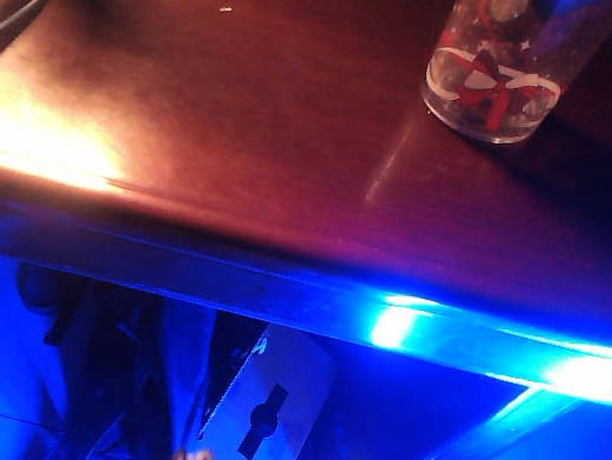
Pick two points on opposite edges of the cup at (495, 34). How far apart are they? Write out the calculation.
True size ≈ 7.1 cm
Edge pixels: (450, 15), (578, 71)
Apparent size = √((578 − 450)² + (71 − 15)²) = 140 px
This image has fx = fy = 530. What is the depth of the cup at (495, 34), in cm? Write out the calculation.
Distance from the camera = focal length × true size / apparent size = 530 × 7.1 / 140 = 26.9 cm
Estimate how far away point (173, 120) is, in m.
0.282
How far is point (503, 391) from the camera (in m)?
0.395
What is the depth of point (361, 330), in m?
0.267
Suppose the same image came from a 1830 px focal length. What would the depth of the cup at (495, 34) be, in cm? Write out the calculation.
Distance from the camera = focal length × true size / apparent size = 1830 × 7.1 / 140 = 92.8 cm
